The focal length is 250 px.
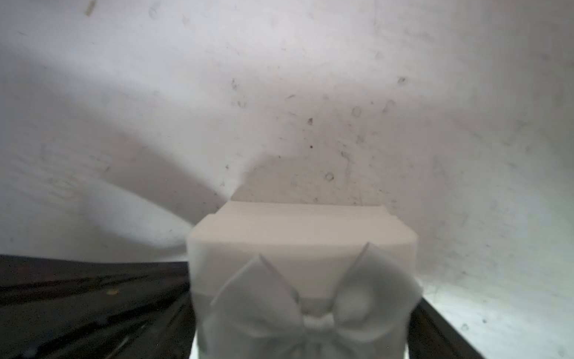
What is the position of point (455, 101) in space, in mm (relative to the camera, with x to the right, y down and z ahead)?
(69, -30, 97)

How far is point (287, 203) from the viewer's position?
11.6 centimetres

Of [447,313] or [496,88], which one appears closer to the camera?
[496,88]

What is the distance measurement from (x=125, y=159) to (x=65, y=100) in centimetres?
3.6

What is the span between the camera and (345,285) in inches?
2.95

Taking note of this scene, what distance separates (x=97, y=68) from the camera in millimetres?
112

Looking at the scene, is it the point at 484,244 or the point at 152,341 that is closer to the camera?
the point at 152,341

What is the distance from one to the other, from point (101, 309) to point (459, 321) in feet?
0.48

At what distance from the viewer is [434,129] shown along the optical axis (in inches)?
3.95

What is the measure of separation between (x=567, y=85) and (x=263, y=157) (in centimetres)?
12.6

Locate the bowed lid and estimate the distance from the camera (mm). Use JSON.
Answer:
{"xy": [312, 311], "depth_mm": 78}

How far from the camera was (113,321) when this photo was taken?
0.09 m

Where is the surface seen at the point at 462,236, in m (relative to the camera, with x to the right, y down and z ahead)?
(0.079, 0.024, 0.110)

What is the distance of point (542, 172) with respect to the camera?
99 millimetres

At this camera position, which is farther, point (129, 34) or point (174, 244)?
point (174, 244)

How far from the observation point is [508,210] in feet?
0.34

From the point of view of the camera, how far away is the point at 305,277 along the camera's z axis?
77 millimetres

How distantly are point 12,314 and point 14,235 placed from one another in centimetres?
9.1
